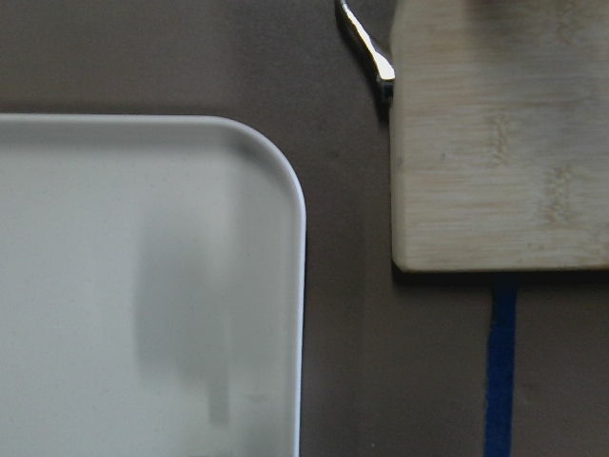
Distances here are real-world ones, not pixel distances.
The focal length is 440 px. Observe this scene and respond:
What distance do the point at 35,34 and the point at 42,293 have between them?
0.320 feet

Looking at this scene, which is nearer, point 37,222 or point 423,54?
point 423,54

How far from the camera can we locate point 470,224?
14.4 cm

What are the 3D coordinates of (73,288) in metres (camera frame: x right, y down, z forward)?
(-0.089, 0.024, 0.170)

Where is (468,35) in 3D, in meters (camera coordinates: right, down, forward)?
(0.052, -0.061, 0.139)

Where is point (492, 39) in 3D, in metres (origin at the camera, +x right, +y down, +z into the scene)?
(0.059, -0.059, 0.139)

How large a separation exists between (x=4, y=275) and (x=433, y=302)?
0.541 ft

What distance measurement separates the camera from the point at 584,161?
0.140m

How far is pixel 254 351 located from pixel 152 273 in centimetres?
4.9

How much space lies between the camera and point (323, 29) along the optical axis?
0.157 m

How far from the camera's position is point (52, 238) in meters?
0.168

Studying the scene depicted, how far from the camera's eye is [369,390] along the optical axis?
167 mm

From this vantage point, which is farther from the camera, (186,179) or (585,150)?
(186,179)

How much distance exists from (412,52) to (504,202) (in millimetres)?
57

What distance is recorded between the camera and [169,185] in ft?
0.539

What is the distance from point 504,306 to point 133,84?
0.522 feet

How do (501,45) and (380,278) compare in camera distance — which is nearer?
(501,45)

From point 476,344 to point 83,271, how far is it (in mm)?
151

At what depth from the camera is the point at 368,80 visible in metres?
0.157

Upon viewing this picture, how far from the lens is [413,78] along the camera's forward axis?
0.141 meters

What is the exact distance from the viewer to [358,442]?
16.9 centimetres
